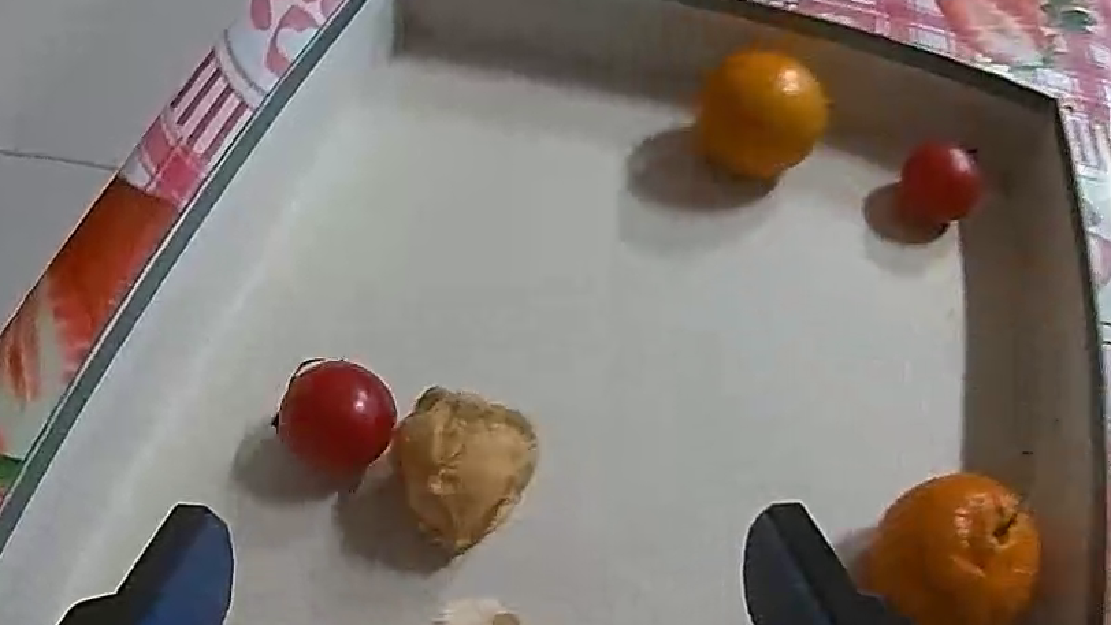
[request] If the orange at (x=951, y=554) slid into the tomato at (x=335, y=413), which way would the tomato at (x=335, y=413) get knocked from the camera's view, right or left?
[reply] left
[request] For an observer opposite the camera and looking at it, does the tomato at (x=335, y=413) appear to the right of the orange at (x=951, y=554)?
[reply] yes
